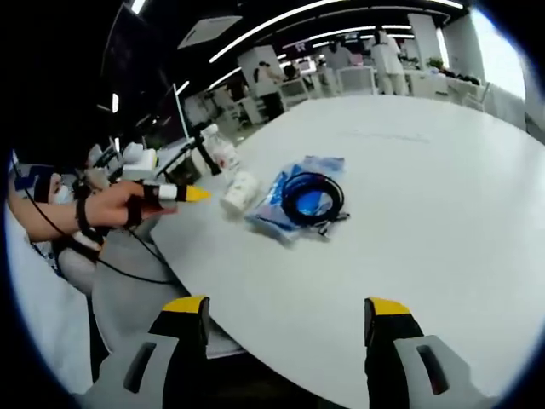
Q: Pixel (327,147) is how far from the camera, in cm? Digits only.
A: 46.0
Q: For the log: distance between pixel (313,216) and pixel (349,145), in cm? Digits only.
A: 28.1
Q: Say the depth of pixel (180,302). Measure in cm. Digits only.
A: 8.7
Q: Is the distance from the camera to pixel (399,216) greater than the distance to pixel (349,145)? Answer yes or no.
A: no
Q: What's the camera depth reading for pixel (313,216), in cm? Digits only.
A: 27.2
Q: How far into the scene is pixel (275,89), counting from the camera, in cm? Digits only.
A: 274.0
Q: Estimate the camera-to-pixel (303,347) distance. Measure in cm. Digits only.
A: 16.5
